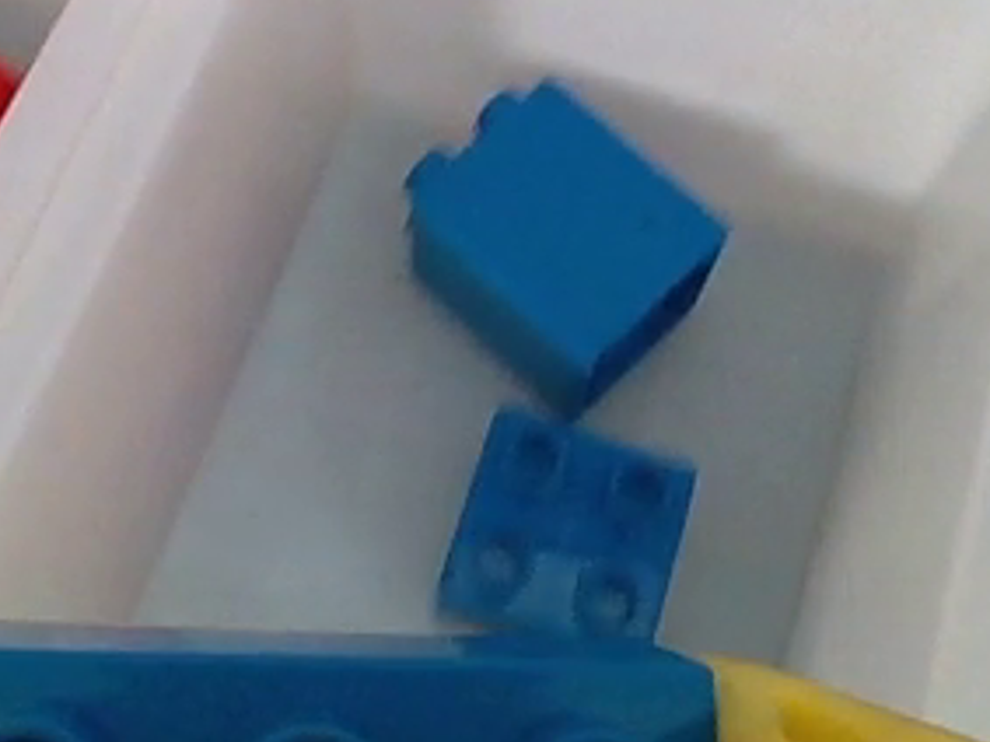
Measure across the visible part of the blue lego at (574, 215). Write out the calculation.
Actual size ≈ 3.8 cm
Edge pixels: (467, 323), (635, 155)
Apparent size = √((635 − 467)² + (323 − 155)²) = 238 px
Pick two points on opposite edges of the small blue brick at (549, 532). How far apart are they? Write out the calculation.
Actual size ≈ 3.1 cm
Edge pixels: (467, 505), (669, 573)
Apparent size = √((669 − 467)² + (573 − 505)²) = 213 px
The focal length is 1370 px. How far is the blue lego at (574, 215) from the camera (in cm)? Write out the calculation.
Depth = focal length × actual size ÷ apparent size = 1370 × 3.8 ÷ 238 = 21.9 cm
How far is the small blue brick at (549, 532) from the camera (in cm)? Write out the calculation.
Depth = focal length × actual size ÷ apparent size = 1370 × 3.1 ÷ 213 = 19.9 cm
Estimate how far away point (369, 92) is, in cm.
25.0
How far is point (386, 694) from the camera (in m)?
0.076
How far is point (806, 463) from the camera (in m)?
0.223
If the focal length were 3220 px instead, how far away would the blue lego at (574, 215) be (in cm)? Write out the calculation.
Depth = focal length × actual size ÷ apparent size = 3220 × 3.8 ÷ 238 = 51.4 cm
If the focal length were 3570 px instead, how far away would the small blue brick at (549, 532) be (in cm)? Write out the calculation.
Depth = focal length × actual size ÷ apparent size = 3570 × 3.1 ÷ 213 = 52.0 cm
